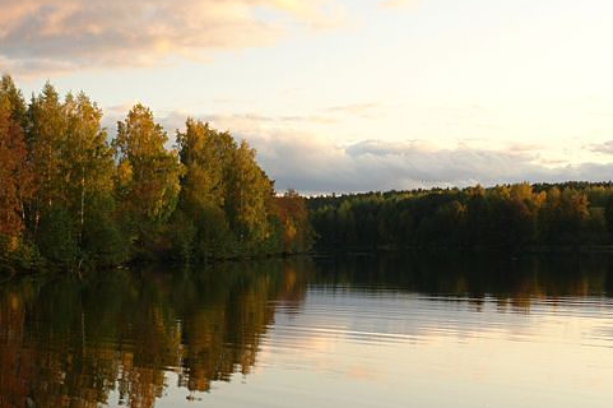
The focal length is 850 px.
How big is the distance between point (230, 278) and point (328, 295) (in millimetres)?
16271

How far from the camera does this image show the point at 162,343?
24461 millimetres

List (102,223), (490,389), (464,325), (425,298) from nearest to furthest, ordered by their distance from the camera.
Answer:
(490,389) → (464,325) → (425,298) → (102,223)

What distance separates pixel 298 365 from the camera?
21.2 meters

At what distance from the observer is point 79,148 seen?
6202cm

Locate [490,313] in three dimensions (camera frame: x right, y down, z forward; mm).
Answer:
(7358, 4493, 35969)

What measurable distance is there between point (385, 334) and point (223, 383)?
10697 mm

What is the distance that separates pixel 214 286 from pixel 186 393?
34.7m

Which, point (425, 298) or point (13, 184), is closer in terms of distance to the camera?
point (425, 298)

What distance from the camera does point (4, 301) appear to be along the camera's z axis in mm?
36178

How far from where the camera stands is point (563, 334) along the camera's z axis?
94.3 feet

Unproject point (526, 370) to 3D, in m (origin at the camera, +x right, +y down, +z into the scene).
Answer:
(5.21, 4.02, 21.21)

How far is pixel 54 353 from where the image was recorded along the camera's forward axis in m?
21.4

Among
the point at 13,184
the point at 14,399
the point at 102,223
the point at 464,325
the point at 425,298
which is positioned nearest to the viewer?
the point at 14,399

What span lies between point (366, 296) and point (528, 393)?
26.8 meters

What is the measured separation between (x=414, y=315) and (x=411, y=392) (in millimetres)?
16958

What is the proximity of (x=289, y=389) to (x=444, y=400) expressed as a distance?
3.13 metres

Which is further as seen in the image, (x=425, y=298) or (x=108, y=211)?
(x=108, y=211)

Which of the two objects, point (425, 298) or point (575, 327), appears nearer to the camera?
point (575, 327)

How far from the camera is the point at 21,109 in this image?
64.4 m

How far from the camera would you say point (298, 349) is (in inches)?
946

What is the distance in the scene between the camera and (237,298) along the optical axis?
4198cm

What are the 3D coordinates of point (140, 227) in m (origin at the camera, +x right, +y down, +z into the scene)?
(-14.82, 2.10, 74.95)
